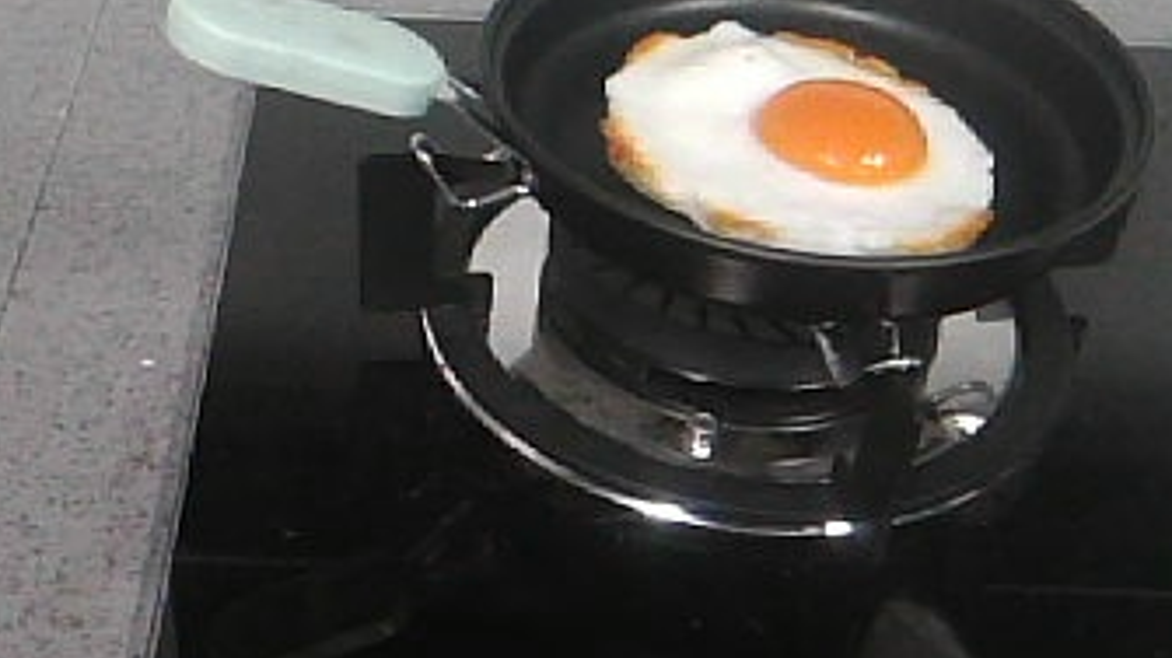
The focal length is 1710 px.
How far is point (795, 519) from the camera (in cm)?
41.7
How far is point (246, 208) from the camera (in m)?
0.525
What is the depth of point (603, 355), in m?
0.445
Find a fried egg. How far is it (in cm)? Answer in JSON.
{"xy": [788, 141], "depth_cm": 42.0}
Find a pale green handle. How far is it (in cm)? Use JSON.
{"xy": [267, 36], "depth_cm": 37.9}
